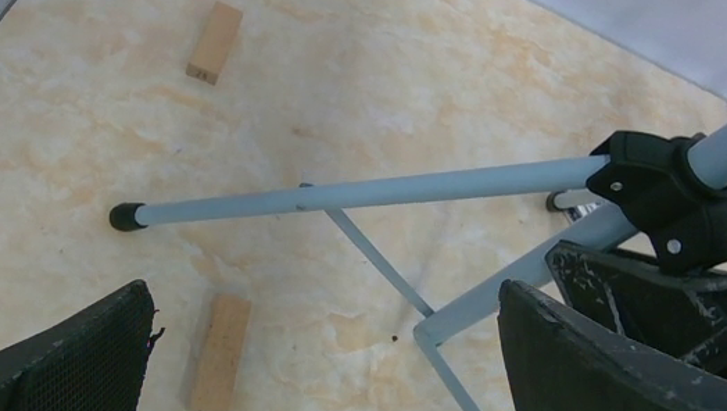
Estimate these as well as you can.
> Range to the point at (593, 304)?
Its depth is about 26.3 centimeters.
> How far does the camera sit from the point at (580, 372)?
10.3 centimeters, roughly.
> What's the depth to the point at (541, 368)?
Approximately 12.1 centimeters.
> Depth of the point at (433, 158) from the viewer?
The point at (433, 158) sits about 53.9 centimeters away.
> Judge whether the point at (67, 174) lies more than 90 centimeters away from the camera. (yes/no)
no
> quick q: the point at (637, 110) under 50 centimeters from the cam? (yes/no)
no
